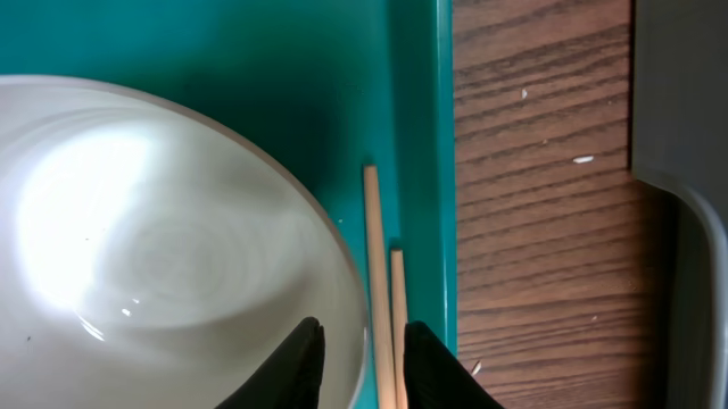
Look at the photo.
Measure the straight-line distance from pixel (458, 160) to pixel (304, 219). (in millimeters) It's about 57 millimeters.
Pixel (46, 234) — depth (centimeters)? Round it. 11 centimeters, roughly.
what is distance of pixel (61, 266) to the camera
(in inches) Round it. 5 inches from the camera.
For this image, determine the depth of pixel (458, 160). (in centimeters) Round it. 13 centimeters or so.
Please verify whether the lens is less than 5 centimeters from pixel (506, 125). nope
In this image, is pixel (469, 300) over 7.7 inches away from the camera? nope
